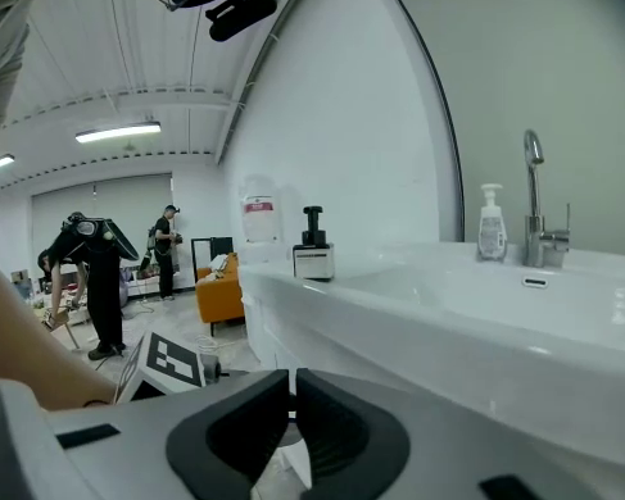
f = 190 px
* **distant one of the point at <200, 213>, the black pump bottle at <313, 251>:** the point at <200, 213>
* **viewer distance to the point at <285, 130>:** 49.4in
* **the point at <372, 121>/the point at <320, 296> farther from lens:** the point at <372, 121>
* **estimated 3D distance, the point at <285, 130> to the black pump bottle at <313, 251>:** 49.6in
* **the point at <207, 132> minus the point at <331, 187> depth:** 72.6in
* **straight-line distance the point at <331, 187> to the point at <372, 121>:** 13.3in
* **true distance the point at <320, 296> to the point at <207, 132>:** 145.4in
